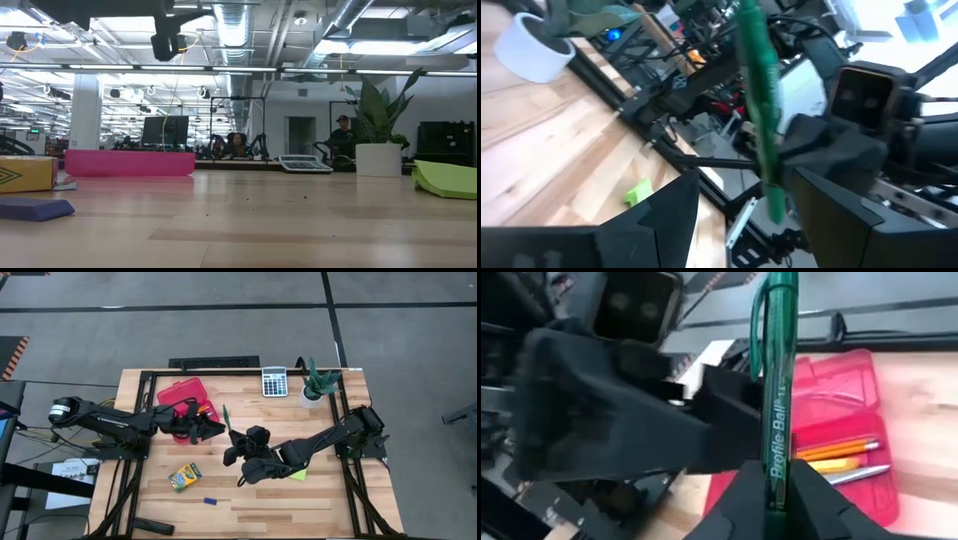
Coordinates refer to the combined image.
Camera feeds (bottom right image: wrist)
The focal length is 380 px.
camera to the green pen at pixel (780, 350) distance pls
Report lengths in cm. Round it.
Roughly 10 cm from the viewpoint.
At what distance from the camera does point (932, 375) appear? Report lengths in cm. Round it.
Maybe 49 cm.
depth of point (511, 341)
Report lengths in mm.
It's 164 mm away.
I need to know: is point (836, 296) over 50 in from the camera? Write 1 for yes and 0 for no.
1
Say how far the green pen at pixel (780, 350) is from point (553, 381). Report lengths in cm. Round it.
Looks like 9 cm.
